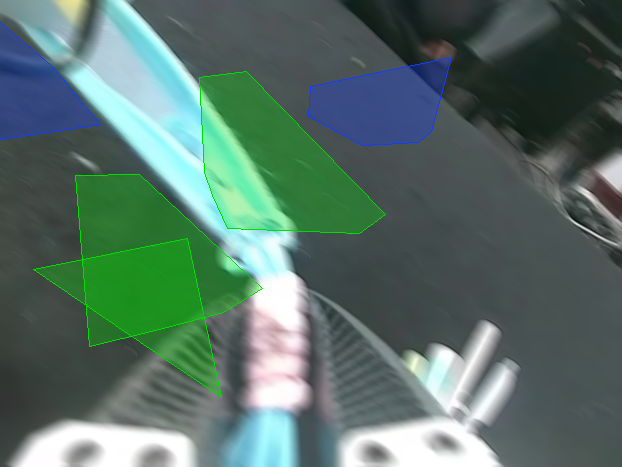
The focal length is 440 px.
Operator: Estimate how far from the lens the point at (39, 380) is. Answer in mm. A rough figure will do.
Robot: Approximately 261 millimetres.
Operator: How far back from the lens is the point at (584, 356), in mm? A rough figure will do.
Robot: Somewhere near 375 millimetres.
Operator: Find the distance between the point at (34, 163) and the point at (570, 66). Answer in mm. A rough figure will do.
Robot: Roughly 1374 millimetres.
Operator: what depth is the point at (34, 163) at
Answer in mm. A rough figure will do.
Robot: 312 millimetres, roughly.
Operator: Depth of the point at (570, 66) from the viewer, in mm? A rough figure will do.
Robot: Roughly 1236 millimetres.
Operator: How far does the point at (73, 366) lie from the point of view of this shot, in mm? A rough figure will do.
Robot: Around 269 millimetres.
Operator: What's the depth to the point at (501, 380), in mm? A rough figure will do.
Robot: Somewhere near 342 millimetres.
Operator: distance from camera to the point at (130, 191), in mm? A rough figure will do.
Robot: The point at (130, 191) sits about 323 millimetres away.
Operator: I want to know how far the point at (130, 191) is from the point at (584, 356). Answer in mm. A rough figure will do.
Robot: ~392 millimetres
